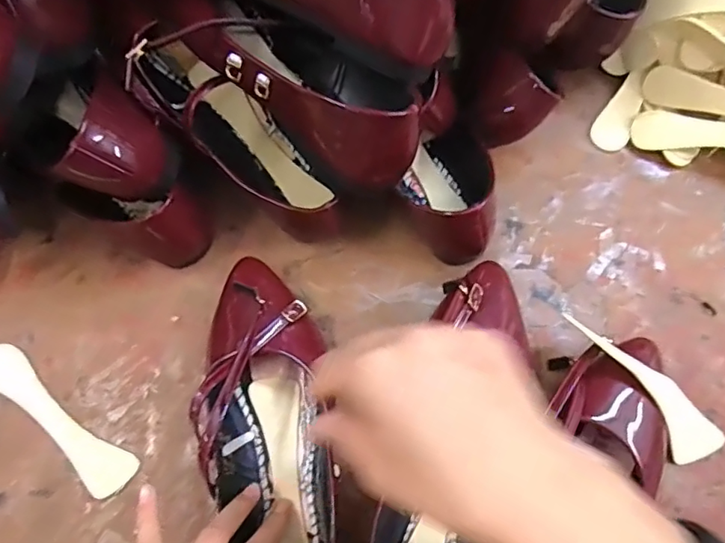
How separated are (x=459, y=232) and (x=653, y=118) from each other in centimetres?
19.4

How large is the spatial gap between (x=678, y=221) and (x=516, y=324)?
0.534 ft

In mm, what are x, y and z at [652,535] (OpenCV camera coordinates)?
(106, 96, 187)

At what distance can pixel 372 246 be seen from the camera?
1.395ft

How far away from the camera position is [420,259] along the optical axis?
0.422 m

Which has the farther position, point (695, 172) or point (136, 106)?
point (695, 172)

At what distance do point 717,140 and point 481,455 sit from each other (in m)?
0.359

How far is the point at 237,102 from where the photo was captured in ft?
1.374

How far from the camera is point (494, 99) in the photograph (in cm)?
40.9

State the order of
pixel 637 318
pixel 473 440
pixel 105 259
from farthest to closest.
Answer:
1. pixel 105 259
2. pixel 637 318
3. pixel 473 440

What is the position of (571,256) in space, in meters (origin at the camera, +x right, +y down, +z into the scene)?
(0.163, -0.012, 0.410)

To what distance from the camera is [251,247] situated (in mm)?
436

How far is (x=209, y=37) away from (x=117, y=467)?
0.296 metres

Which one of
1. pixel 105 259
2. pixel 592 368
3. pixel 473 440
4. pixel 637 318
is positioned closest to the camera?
pixel 473 440

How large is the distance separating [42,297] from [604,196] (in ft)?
1.468

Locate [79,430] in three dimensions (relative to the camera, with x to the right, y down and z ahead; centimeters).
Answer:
(-20.4, 11.5, 39.7)

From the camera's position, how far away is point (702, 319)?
1.255 ft

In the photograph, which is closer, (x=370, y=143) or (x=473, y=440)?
(x=473, y=440)

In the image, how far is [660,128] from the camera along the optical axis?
424mm

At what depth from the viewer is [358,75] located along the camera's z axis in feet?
1.226

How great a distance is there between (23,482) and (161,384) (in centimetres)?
11.1

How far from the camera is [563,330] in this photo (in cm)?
38.9

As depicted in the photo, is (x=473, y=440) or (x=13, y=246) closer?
(x=473, y=440)
